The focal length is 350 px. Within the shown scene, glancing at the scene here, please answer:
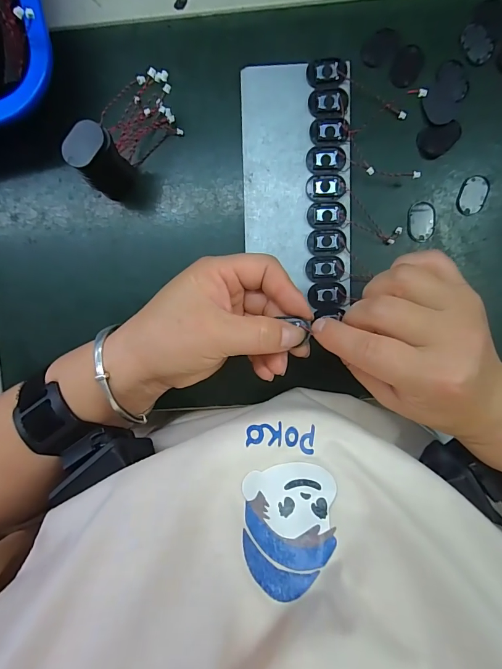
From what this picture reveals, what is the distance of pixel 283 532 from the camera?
0.192 m

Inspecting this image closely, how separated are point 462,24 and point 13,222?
0.366 metres

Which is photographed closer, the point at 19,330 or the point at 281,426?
the point at 281,426

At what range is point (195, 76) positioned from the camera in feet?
0.857

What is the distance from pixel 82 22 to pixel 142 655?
1.250 feet

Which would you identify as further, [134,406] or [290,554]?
[134,406]

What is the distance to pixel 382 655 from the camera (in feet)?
0.508

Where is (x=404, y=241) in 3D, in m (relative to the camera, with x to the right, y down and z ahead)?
(0.117, -0.071, 0.269)

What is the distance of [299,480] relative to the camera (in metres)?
0.206

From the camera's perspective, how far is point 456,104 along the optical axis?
258 mm

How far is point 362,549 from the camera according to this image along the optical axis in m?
0.188

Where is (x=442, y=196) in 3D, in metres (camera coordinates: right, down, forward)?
(0.143, -0.103, 0.264)

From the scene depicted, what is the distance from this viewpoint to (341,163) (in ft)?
0.853

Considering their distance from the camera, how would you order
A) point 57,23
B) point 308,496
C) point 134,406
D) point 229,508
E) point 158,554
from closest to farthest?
point 158,554
point 229,508
point 308,496
point 134,406
point 57,23

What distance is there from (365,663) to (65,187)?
13.43 inches

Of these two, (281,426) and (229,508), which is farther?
(281,426)

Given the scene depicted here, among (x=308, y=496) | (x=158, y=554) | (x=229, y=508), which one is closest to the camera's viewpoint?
(x=158, y=554)

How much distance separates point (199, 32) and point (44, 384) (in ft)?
0.882

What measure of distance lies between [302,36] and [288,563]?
340 mm

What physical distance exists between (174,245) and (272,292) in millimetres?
106

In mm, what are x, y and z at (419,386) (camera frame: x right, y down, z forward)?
(82, 25, 174)

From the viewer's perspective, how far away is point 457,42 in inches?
10.00

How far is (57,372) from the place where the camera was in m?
0.217
